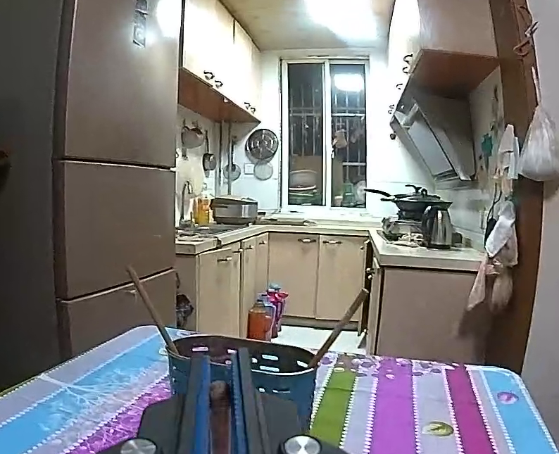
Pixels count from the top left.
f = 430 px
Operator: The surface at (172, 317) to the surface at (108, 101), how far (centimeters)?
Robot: approximately 78.9 cm
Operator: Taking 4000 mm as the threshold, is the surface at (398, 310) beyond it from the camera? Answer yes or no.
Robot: no
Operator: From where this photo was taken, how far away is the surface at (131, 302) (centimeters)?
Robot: approximately 122.0 cm
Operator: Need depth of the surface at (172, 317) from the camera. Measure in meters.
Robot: approximately 1.483 m
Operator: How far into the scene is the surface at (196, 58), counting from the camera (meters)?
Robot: approximately 2.206 m
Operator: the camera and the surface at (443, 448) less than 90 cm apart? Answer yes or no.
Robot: yes
